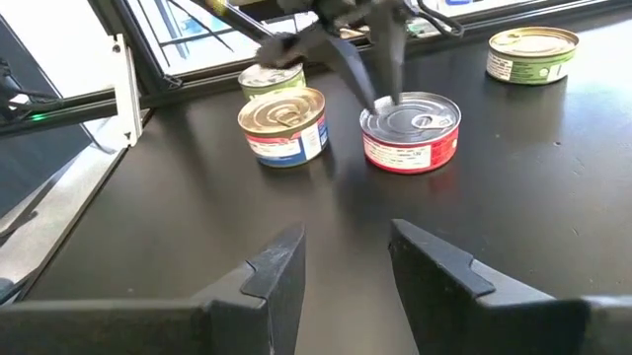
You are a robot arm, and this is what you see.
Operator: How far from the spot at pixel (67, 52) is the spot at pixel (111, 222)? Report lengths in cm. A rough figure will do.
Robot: 233 cm
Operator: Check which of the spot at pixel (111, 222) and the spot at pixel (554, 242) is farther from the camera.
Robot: The spot at pixel (111, 222)
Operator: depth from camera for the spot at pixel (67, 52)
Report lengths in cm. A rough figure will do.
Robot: 198 cm
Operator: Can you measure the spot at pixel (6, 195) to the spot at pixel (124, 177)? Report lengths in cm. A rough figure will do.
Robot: 194 cm
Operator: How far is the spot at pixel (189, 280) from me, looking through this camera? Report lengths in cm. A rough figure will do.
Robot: 23 cm
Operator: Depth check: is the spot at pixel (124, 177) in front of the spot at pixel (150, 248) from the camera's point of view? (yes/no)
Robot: No
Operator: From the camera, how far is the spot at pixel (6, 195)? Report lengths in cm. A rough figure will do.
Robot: 166 cm
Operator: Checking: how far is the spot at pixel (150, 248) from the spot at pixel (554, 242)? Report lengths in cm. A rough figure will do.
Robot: 30 cm
